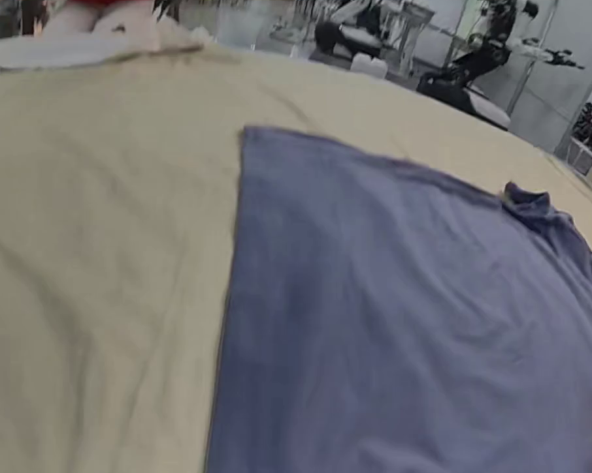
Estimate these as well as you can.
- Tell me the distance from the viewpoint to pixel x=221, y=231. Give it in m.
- 0.302 m
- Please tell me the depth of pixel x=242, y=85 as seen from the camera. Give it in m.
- 0.640 m
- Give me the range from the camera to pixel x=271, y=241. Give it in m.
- 0.308 m
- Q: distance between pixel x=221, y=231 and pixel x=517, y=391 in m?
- 0.280 m
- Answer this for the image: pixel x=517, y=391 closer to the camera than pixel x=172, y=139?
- yes
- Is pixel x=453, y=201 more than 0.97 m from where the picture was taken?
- no
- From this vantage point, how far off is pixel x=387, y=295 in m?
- 0.295 m
